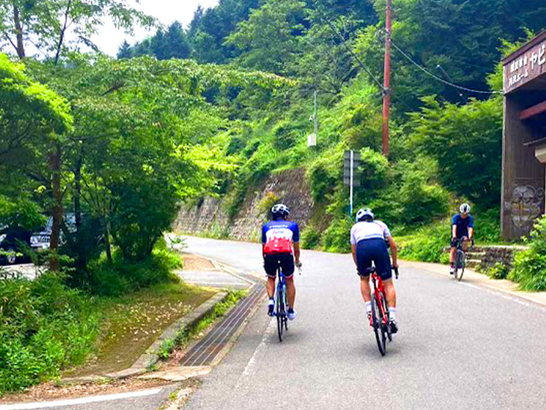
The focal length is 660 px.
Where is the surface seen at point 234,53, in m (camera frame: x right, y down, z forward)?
(-3.61, -14.22, 61.91)

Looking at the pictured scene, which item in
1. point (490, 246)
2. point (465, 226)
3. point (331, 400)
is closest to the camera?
point (331, 400)

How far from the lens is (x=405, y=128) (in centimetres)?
3488

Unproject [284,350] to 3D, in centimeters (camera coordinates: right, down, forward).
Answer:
(14, 175, 785)

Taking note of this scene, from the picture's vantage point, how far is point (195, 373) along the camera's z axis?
6818 mm

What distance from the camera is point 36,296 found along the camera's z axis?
28.7 feet

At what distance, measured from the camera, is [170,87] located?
11002 mm

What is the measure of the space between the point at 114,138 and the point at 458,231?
8795 millimetres

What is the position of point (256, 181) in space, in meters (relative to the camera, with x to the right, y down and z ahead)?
(-1.14, -1.66, 46.15)

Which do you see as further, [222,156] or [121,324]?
[222,156]

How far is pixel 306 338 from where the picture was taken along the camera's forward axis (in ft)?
28.3

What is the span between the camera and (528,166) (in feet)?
73.6

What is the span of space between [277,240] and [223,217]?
40226 millimetres

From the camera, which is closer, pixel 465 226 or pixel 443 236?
pixel 465 226

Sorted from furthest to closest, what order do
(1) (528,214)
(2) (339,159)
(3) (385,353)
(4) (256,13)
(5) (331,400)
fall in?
(4) (256,13)
(2) (339,159)
(1) (528,214)
(3) (385,353)
(5) (331,400)

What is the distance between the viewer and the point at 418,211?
29.0m

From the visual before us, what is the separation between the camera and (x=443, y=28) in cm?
3424

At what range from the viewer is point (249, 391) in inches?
235

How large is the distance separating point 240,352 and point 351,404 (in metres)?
2.77

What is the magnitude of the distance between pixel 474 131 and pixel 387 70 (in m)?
6.00

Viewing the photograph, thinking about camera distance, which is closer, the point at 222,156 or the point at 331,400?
the point at 331,400

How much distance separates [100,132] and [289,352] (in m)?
4.89

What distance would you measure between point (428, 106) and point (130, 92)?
24.9m
